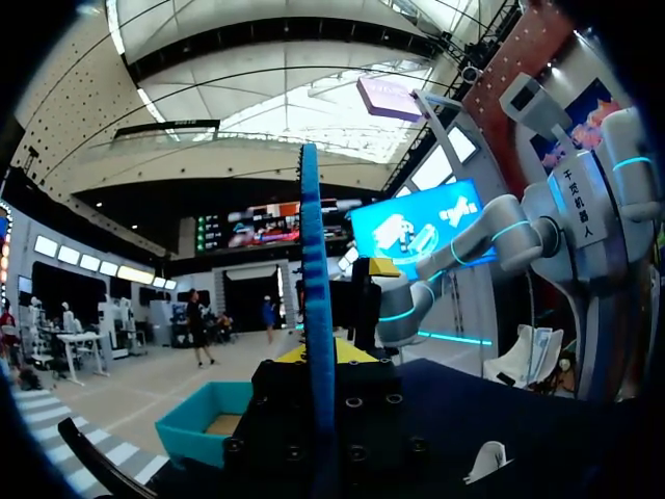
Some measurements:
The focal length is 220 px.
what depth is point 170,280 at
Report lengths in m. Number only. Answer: 6.18
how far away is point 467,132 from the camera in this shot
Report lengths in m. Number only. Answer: 2.43
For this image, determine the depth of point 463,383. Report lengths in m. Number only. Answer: 0.57
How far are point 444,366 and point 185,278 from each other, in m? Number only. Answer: 7.81
